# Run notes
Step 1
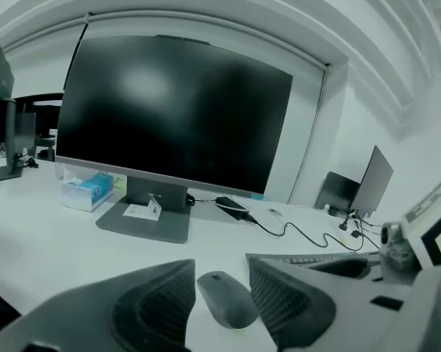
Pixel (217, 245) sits 31.4 cm from the camera.
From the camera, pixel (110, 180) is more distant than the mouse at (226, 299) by 21.9 cm.
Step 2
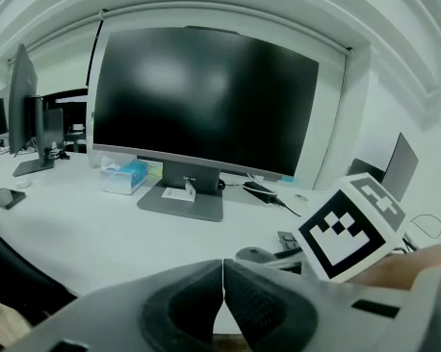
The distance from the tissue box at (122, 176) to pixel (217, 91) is 31.5 cm.
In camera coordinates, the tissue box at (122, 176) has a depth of 34.4 cm.
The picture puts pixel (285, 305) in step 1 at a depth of 6.0 cm.
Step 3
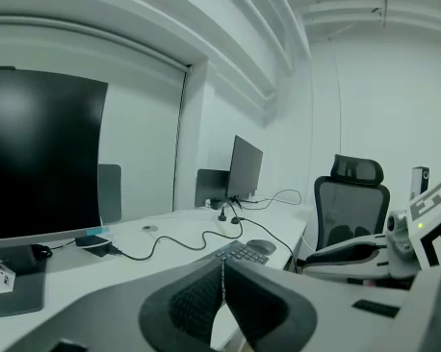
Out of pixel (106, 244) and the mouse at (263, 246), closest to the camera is pixel (106, 244).
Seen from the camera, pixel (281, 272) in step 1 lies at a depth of 7.7 cm.
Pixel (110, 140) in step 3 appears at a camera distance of 68.6 cm.
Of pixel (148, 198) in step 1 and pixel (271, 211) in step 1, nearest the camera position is pixel (148, 198) in step 1.
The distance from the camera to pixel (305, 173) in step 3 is 142.1 cm.
